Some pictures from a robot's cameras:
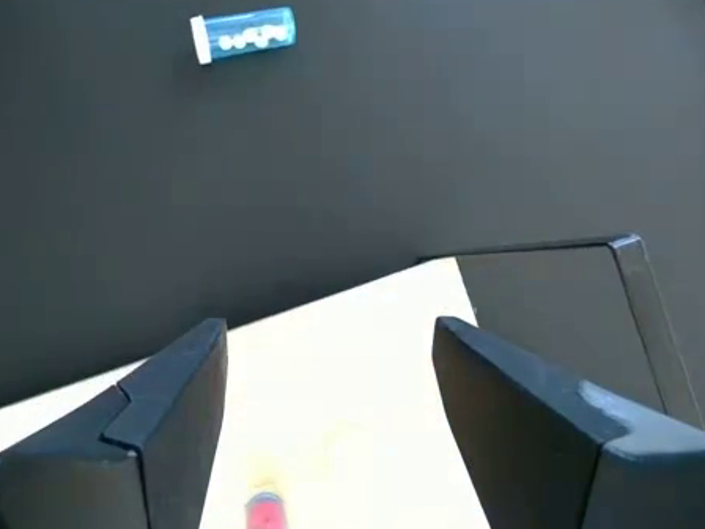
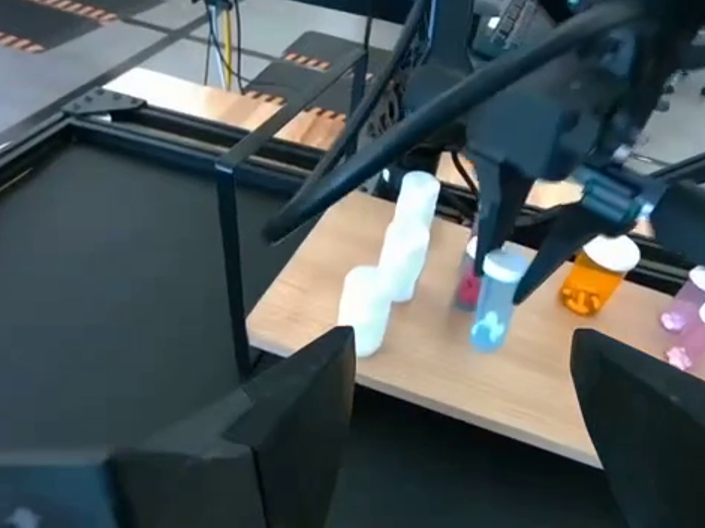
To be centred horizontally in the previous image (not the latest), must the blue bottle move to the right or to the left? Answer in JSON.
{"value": "right"}
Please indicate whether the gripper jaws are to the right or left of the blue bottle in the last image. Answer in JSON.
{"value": "left"}
